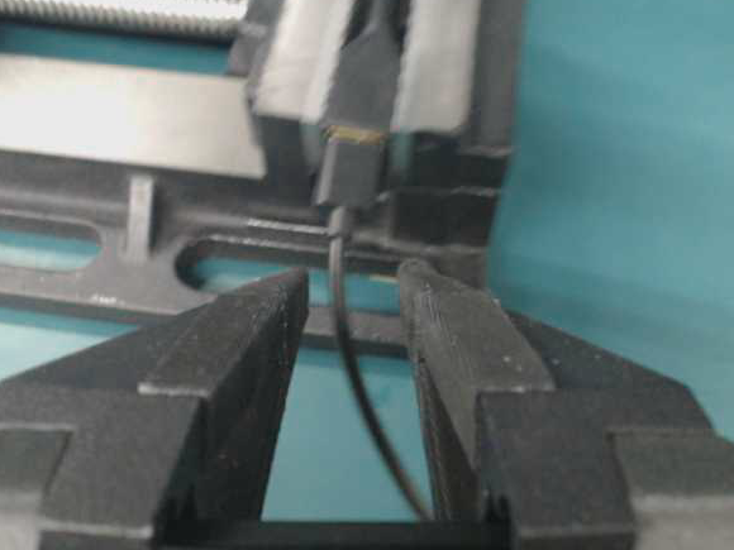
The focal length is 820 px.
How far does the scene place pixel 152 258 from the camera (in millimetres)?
238

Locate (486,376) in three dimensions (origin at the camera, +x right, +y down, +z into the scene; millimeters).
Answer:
(14, 12, 94)

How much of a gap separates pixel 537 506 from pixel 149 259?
7.29 inches

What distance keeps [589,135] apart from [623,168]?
0.018 meters

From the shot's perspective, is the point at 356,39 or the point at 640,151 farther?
the point at 640,151

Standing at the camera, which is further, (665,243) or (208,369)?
(665,243)

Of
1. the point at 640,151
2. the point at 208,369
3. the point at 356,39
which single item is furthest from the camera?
the point at 640,151

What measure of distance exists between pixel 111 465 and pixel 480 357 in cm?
4.5

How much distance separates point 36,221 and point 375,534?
0.205 m

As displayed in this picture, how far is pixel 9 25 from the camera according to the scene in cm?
31.2

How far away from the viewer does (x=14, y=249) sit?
253mm

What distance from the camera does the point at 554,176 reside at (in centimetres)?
27.6

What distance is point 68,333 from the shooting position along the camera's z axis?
239 millimetres

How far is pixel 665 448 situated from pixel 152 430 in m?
0.050

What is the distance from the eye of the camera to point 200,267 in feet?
0.820

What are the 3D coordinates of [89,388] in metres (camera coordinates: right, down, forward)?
(-0.030, 0.012, 0.089)

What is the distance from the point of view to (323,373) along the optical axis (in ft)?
0.781

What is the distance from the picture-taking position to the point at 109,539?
0.068m

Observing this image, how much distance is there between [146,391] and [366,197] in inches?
4.79

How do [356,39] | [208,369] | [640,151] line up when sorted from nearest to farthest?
1. [208,369]
2. [356,39]
3. [640,151]

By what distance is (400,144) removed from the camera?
20.9cm

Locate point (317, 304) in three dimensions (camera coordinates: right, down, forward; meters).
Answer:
(-0.015, 0.008, 0.239)
